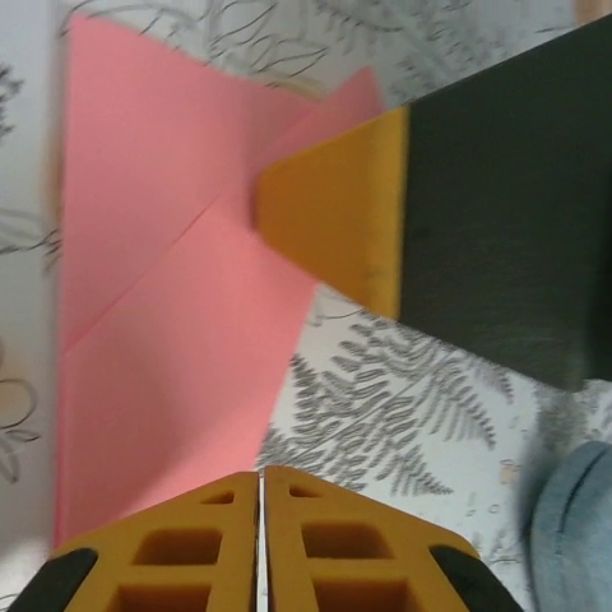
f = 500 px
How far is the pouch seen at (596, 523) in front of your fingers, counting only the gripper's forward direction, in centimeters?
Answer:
~6.7 centimeters
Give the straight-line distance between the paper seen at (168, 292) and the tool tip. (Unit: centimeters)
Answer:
~4.3 centimeters
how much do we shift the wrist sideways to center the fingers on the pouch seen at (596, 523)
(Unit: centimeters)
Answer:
12.8 centimeters right
